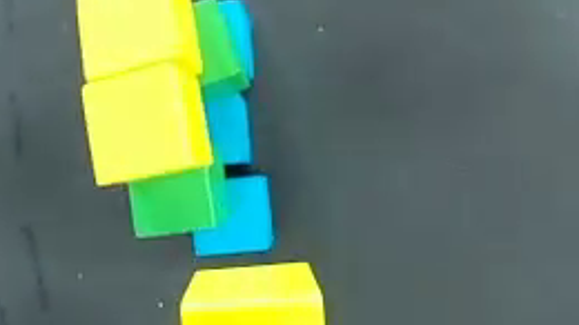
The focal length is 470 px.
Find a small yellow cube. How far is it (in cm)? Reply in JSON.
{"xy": [143, 116], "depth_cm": 13.0}
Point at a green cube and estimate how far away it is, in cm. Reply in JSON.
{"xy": [183, 201], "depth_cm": 15.9}
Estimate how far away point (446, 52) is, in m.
0.207
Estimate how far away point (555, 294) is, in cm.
19.9
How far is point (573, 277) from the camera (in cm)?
19.8
